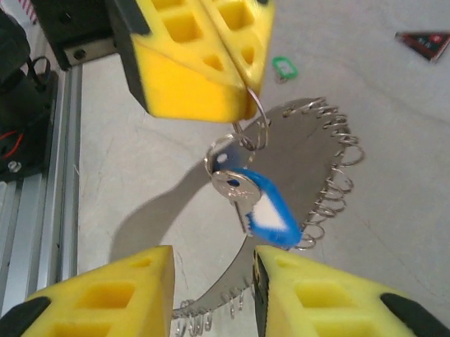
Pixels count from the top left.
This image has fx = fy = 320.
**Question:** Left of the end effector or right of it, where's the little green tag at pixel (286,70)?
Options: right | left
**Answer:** right

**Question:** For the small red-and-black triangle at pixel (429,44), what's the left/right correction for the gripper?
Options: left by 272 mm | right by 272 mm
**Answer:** right by 272 mm

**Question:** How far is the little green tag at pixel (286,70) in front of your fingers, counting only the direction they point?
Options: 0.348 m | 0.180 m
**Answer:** 0.348 m

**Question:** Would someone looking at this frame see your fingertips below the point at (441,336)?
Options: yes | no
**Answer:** no

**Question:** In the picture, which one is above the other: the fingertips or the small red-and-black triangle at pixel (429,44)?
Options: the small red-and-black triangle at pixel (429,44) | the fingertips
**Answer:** the small red-and-black triangle at pixel (429,44)

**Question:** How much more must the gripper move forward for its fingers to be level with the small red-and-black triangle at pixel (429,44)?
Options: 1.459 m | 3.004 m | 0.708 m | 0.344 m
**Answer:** 0.344 m

